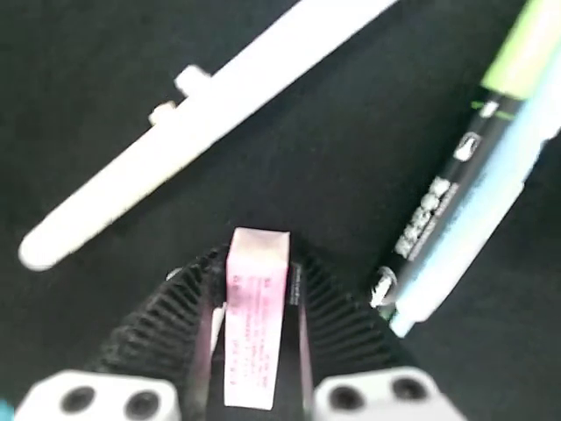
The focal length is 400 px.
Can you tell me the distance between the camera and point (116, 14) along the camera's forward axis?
96 mm

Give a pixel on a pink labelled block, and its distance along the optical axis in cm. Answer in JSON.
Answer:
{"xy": [255, 324], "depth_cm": 12.3}

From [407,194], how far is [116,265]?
0.308ft

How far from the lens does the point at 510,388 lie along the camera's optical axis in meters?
0.14

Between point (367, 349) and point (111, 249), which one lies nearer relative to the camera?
point (367, 349)

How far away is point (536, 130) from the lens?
9.4 centimetres

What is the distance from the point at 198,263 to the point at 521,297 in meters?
0.10

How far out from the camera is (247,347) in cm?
12.8

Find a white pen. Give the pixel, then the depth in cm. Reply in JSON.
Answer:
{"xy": [211, 124], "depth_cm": 9.8}

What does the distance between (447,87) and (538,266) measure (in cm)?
6.4

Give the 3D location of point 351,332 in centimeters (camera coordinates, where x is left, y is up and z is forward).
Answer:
(-1.8, -3.0, 9.3)

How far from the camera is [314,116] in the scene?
104 millimetres

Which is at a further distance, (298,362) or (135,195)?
(298,362)

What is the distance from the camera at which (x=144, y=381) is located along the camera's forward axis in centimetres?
7.8

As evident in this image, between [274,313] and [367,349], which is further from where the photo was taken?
[274,313]

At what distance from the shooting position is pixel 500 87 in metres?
0.09

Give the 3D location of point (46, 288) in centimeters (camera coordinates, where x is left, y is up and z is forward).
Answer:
(7.8, -2.9, 13.8)

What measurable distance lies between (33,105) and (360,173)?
9.1 cm

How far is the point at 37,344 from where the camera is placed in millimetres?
151
